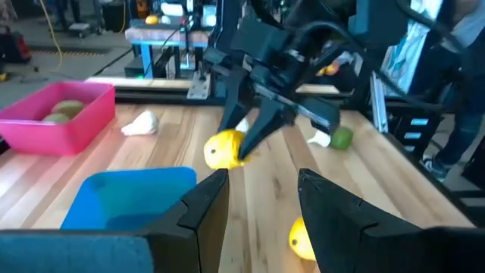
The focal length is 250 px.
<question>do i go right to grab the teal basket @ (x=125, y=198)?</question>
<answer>no</answer>
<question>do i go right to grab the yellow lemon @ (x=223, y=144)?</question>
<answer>no</answer>
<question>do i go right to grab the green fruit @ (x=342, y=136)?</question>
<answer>yes</answer>
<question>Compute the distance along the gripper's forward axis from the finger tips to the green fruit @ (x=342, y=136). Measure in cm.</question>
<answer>around 34.2 centimeters</answer>
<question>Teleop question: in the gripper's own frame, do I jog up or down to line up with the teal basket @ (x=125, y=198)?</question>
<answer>down</answer>
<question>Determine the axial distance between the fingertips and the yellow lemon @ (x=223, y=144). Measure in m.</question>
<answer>around 0.156 meters</answer>
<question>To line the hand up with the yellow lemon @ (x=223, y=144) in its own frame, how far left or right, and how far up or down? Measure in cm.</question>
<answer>left 3.4 centimeters, then down 4.3 centimeters</answer>
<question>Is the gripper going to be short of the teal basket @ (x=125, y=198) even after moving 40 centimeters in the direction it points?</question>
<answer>no</answer>
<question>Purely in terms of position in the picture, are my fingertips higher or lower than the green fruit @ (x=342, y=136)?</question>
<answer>lower</answer>
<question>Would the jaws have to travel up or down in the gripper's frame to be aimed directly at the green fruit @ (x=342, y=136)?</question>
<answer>down</answer>
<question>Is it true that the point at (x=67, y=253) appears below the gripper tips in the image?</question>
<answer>yes</answer>
